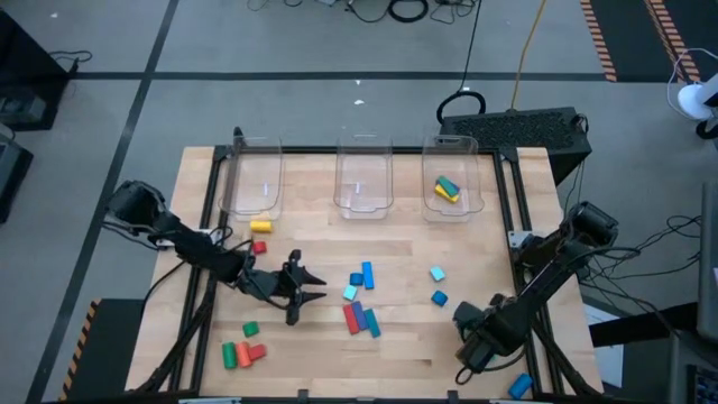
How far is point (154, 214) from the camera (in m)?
0.747
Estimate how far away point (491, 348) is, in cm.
71.0
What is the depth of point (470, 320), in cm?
82.1
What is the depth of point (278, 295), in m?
0.856
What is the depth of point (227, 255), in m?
0.801
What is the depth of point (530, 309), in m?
0.657
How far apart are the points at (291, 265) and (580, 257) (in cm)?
58.4
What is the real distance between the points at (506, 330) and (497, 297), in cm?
20.1
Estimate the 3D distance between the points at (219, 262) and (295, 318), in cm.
21.3
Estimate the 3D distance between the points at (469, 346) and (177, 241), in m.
0.626
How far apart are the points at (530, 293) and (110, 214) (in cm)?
79.8
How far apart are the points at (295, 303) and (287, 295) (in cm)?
3.0
